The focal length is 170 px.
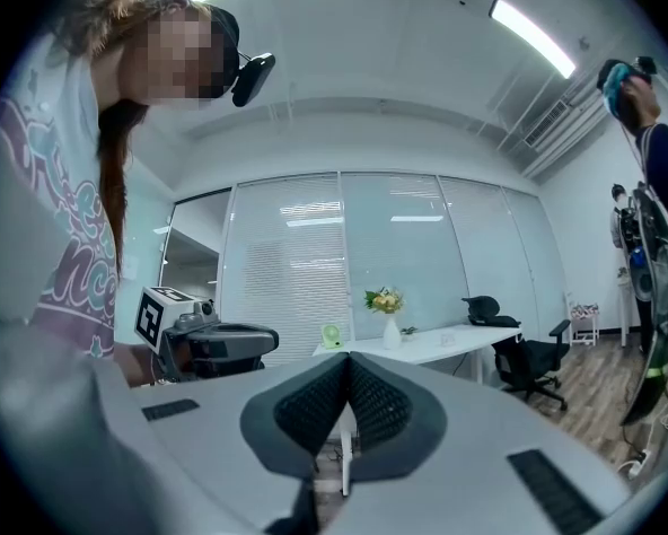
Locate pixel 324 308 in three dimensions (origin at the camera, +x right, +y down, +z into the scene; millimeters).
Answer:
(-75, 313, 1274)

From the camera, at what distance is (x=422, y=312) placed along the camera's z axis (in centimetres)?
124.1

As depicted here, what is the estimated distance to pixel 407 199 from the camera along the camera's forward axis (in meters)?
1.486

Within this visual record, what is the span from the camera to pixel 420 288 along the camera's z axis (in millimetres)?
1286

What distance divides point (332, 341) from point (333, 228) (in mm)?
896

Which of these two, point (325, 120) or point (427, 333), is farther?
point (325, 120)

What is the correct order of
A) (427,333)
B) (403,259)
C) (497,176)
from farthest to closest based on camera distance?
(497,176), (403,259), (427,333)

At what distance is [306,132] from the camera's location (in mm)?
1722

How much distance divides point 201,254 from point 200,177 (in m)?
0.942

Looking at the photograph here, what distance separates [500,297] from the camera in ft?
3.979

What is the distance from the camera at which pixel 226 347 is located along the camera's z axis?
0.159 metres

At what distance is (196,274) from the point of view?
59.67 inches

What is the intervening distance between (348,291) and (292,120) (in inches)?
88.62

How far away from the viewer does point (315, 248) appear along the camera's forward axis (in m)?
1.398

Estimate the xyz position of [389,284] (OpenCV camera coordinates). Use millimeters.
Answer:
(444, 140, 1305)

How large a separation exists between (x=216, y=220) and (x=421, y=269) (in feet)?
6.658

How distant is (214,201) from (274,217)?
81.3 cm

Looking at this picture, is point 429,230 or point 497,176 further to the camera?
point 497,176

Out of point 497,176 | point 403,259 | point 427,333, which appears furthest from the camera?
point 497,176

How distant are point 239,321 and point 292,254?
697 mm

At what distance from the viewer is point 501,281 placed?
4.102 feet

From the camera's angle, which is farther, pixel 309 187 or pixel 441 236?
pixel 309 187

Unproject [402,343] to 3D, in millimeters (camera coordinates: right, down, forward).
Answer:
(410, 467, 936)
